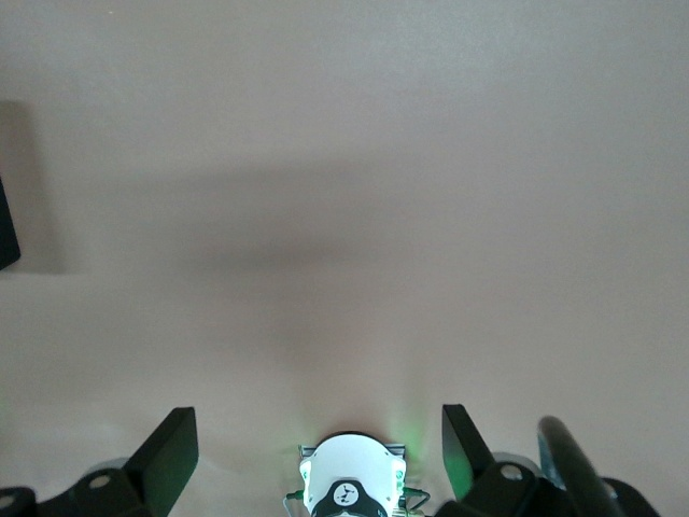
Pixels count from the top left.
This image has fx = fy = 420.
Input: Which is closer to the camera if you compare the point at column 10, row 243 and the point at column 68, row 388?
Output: the point at column 10, row 243
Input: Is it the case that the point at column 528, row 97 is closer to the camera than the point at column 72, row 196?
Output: yes
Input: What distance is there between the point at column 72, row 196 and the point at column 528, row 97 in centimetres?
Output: 63.9 cm
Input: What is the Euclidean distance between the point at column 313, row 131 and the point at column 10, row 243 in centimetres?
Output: 47.7 cm
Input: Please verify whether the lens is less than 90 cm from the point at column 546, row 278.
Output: yes
